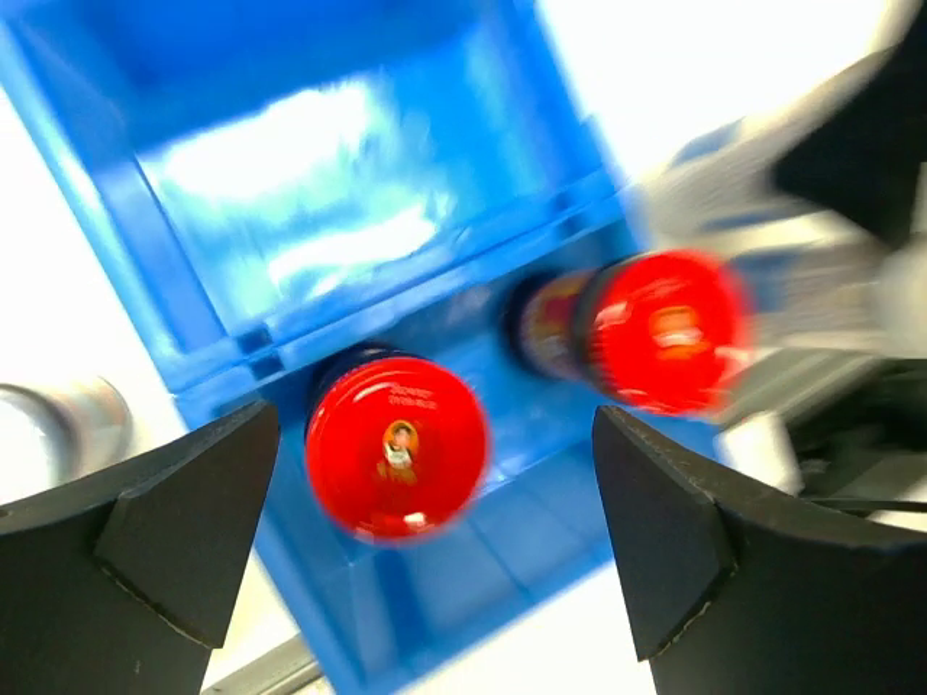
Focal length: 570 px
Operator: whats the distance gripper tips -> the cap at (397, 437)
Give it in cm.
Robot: 5.4 cm
